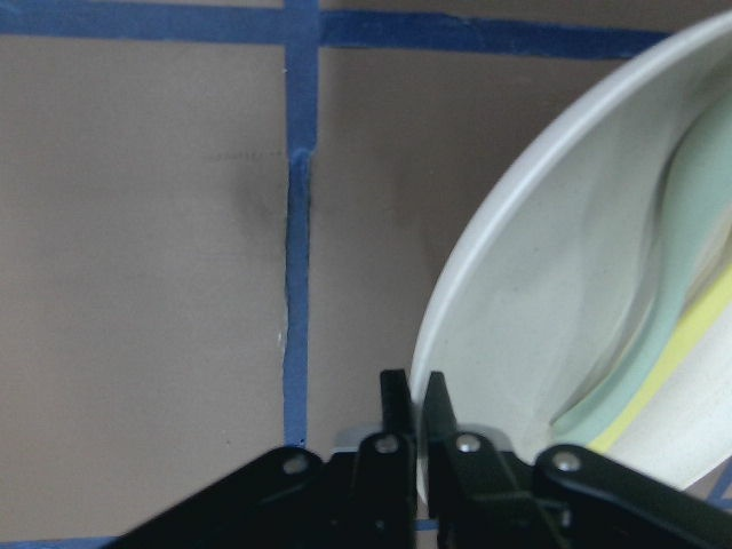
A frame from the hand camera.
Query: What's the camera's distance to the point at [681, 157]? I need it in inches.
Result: 6.4 in.
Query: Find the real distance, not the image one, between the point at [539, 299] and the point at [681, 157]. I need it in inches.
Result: 2.4 in.
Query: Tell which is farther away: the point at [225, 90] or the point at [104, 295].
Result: The point at [104, 295].
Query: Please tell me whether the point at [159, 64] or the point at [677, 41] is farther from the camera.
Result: The point at [159, 64].
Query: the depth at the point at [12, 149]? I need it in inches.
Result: 6.4 in.
